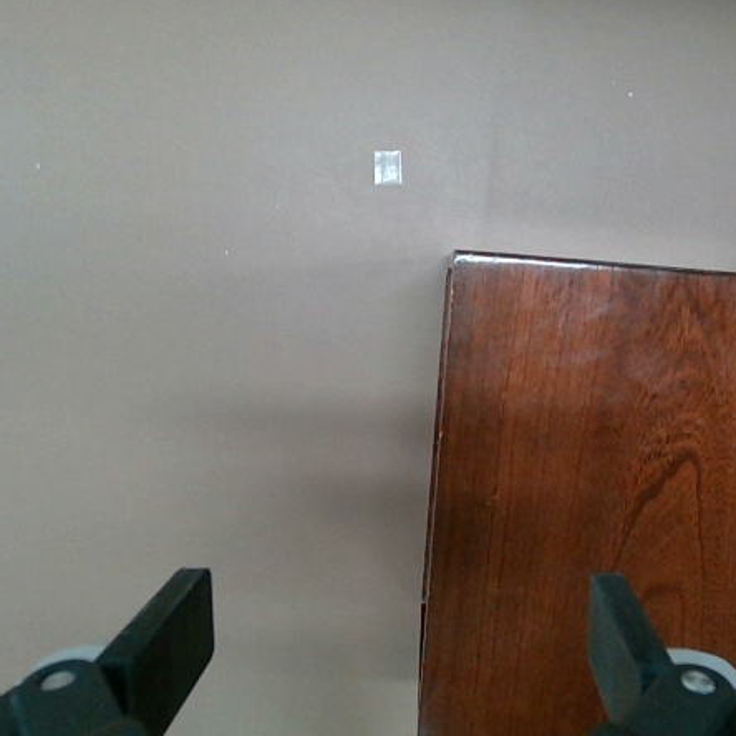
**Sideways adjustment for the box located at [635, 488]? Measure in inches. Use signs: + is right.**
5.2

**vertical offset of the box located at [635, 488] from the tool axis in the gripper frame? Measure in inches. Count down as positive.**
1.9

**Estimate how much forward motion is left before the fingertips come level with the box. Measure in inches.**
9.3

